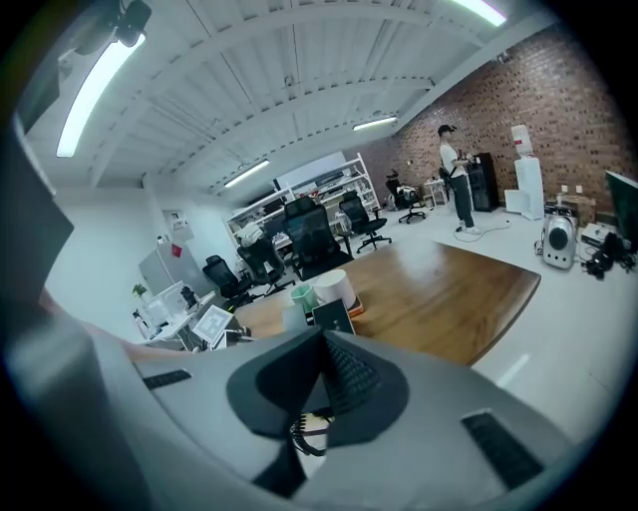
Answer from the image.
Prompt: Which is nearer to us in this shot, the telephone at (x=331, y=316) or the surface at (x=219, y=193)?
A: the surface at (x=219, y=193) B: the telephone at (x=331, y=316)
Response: B: the telephone at (x=331, y=316)

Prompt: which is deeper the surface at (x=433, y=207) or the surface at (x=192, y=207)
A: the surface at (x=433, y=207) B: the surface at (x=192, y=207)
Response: A: the surface at (x=433, y=207)

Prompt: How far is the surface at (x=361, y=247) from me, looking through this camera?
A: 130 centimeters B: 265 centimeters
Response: B: 265 centimeters

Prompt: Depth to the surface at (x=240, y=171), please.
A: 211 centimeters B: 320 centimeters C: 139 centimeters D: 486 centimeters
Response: B: 320 centimeters

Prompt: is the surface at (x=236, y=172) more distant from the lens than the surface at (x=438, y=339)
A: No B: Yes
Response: B: Yes

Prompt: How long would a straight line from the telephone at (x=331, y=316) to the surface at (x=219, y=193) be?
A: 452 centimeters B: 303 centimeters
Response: A: 452 centimeters

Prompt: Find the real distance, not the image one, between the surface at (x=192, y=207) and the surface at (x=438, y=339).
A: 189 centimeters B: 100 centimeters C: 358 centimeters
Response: C: 358 centimeters

